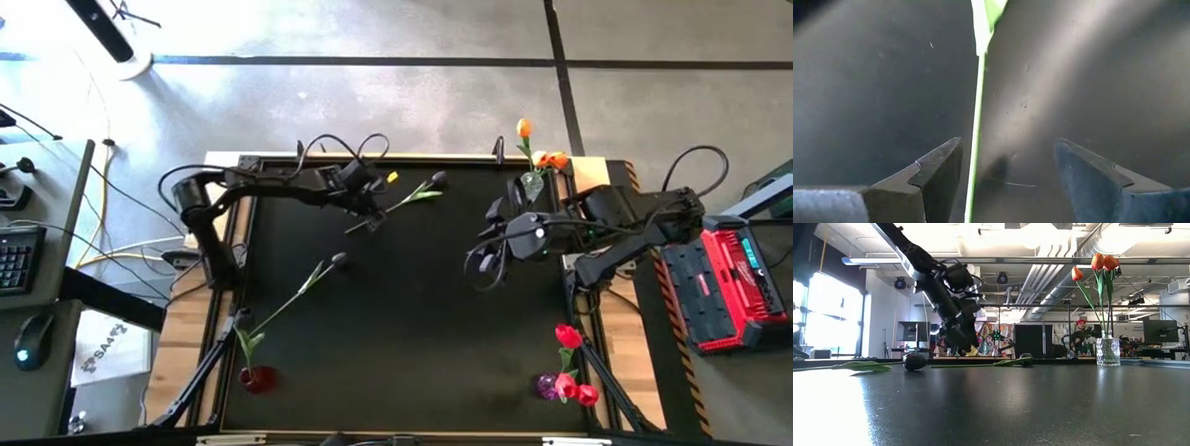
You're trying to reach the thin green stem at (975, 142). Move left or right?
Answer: Left
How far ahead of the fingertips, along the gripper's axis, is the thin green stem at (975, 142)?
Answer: 35 mm
